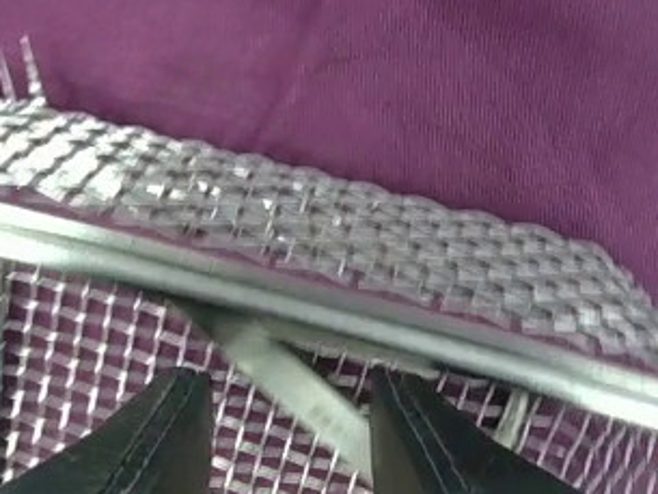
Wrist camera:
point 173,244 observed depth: 9.0 centimeters
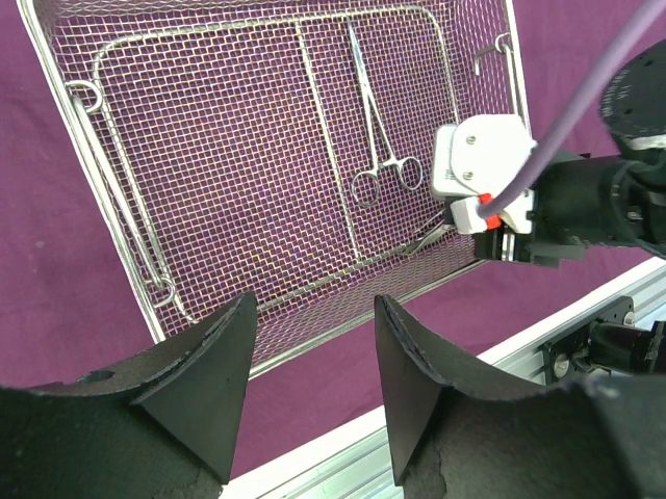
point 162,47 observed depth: 27.7 centimeters
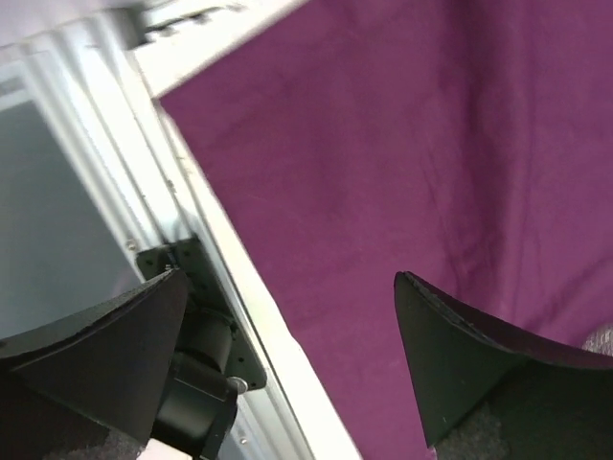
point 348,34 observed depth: 26.7 centimeters
